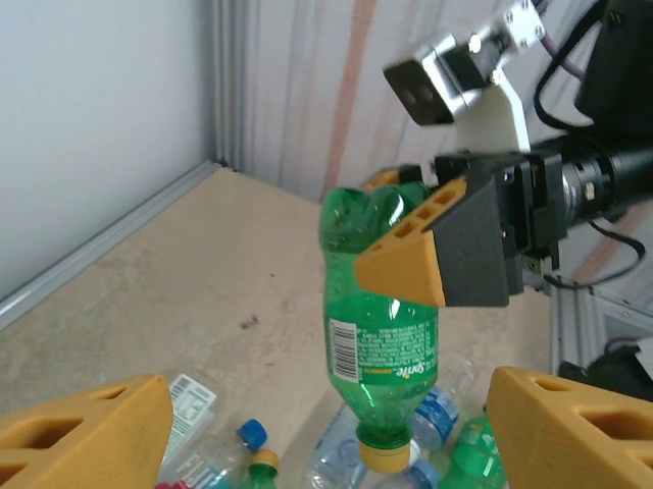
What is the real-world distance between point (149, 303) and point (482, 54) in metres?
0.54

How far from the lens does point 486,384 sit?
22.15 inches

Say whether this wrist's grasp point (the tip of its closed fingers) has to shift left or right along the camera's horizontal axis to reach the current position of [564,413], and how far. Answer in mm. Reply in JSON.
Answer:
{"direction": "right", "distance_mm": 41}

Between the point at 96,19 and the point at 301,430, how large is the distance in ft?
2.10

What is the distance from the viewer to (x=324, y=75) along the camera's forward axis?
0.73 m

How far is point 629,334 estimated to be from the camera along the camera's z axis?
681 mm

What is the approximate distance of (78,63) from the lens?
575 millimetres

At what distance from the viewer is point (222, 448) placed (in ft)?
1.32

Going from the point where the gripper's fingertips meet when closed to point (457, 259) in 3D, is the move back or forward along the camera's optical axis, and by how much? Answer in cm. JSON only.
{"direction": "forward", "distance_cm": 7.3}

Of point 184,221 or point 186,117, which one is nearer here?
point 184,221

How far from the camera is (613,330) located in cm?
68.2

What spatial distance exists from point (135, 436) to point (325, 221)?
139mm

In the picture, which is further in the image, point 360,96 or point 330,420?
point 360,96

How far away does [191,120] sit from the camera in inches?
33.71

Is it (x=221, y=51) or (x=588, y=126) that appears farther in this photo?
(x=221, y=51)

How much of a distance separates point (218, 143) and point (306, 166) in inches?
8.53

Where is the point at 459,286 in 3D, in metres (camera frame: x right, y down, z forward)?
(0.059, 0.019, 0.169)

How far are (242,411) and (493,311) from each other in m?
0.44

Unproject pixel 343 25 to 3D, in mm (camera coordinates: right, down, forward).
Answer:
(35, -364, 666)

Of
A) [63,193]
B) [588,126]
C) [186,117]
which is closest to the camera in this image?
[588,126]

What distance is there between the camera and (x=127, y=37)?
633 millimetres

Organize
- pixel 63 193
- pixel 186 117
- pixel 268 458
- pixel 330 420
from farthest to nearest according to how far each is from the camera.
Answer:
pixel 186 117 > pixel 63 193 > pixel 330 420 > pixel 268 458

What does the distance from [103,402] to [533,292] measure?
772mm

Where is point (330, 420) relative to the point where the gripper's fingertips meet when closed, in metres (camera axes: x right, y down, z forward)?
(0.009, 0.188, 0.399)

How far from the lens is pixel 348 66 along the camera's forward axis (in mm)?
702

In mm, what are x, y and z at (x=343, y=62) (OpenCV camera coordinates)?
(37, -317, 700)

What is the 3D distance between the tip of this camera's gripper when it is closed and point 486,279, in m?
0.11
